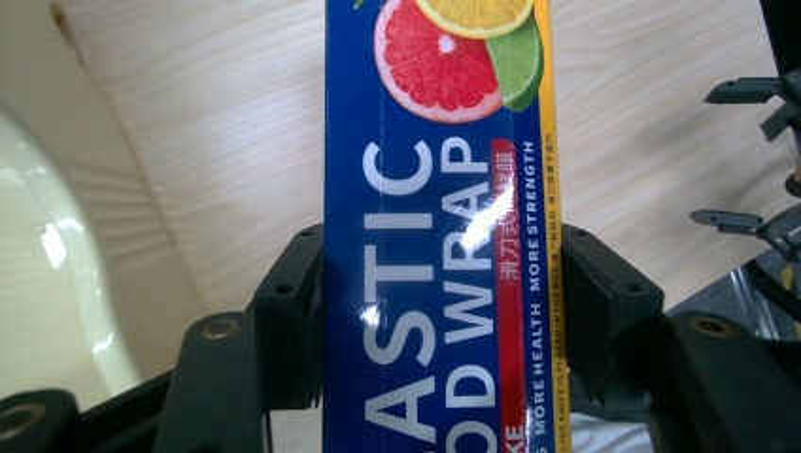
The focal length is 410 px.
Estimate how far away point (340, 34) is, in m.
0.091
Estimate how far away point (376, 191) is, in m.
0.088
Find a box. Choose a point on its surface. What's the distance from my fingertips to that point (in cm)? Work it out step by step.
Where the fingertips would meet: at (435, 253), depth ≈ 11.4 cm
Box: at (439, 234), depth ≈ 8.8 cm
Ahead = object depth - fingertip depth = 8.8 - 11.4 = -2.6 cm
Right of the fingertips ≈ -0.1 cm
Down from the fingertips ≈ -0.6 cm
Distance = √(ahead² + right² + down²) = √((-2.6)² + (-0.1)² + (-0.6)²) = 2.7 cm
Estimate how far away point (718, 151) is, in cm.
40.1
